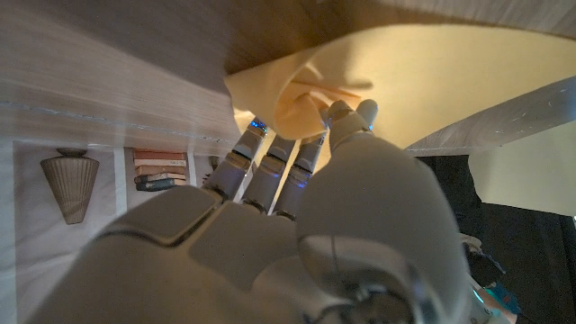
quick check: the point at (239, 245) or the point at (71, 238) closer to cam?
Answer: point at (239, 245)
Depth estimate for the point at (220, 231), please. Give it in centimetres.
Answer: 6.4
Which of the point at (63, 191) and the point at (133, 146) is at the greater distance from the camera?
Answer: point at (133, 146)
In terms of distance from the camera, does the point at (406, 240) exceed the point at (98, 197)?
Answer: no
Compute the norm of the vector from the point at (239, 245) to the point at (406, 240). Give it in centimetres.
Answer: 4.5
